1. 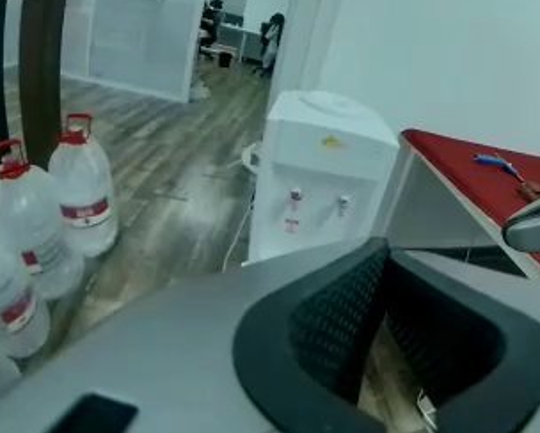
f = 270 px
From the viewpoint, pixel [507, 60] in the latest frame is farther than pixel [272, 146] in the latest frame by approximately 10.3 cm.
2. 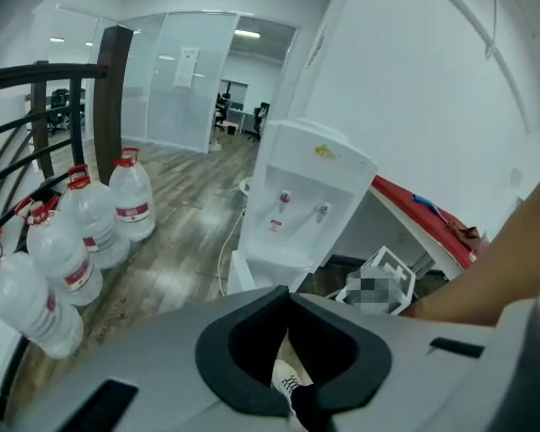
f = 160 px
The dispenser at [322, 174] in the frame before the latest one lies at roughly 58.3 cm from the camera.
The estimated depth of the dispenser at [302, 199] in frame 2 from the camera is 41.7 cm.
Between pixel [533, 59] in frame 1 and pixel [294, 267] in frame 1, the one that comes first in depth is pixel [294, 267] in frame 1.
